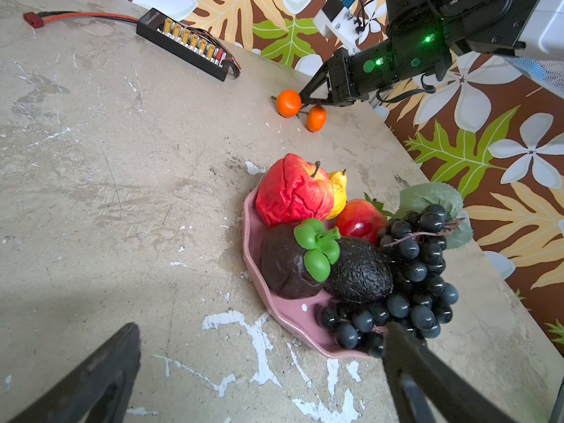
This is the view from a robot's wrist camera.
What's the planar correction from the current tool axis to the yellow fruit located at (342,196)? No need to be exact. right 0.09 meters, down 0.04 meters
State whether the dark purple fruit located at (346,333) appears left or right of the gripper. right
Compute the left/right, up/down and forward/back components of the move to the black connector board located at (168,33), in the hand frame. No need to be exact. left 0.14 meters, up 0.12 meters, forward 0.38 meters
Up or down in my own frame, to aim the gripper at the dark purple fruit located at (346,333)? down
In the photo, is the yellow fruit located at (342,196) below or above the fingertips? above
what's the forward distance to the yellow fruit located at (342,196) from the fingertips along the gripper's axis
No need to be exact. approximately 0.19 meters
